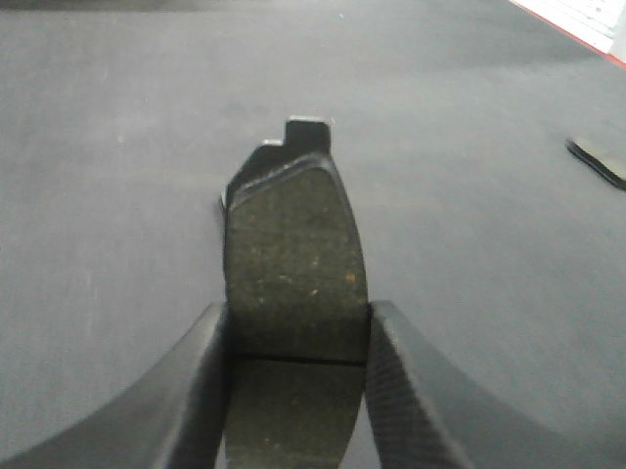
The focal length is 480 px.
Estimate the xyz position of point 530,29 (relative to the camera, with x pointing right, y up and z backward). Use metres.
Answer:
(0.487, 0.386, -1.020)

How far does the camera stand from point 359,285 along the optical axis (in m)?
0.11

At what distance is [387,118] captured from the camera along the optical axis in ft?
2.25

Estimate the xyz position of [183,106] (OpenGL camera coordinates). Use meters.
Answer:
(-0.158, 0.146, -0.665)

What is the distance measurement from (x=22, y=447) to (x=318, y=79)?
0.61 metres

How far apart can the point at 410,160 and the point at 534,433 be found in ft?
1.84

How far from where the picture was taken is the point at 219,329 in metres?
0.11

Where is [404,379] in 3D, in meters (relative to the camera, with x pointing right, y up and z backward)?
(0.020, -0.031, -0.090)

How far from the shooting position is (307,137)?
0.12 metres

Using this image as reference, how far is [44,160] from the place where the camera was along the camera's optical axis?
55.1 centimetres

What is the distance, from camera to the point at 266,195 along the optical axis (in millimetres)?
112

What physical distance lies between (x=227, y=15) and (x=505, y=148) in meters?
0.59

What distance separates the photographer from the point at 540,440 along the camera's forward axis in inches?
2.66

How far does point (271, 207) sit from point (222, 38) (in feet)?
2.66

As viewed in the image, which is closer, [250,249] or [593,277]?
[250,249]

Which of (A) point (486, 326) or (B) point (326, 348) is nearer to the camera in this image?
(B) point (326, 348)

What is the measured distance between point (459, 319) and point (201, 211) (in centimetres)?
27.5

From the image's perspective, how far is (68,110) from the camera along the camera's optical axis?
2.078 ft

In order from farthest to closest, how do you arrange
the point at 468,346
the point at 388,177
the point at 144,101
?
the point at 144,101
the point at 388,177
the point at 468,346

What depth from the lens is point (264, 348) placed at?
117mm

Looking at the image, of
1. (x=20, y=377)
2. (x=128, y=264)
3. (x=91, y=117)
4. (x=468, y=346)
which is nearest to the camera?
(x=20, y=377)

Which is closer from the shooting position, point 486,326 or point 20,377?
point 20,377

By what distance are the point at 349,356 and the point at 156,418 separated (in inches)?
2.13
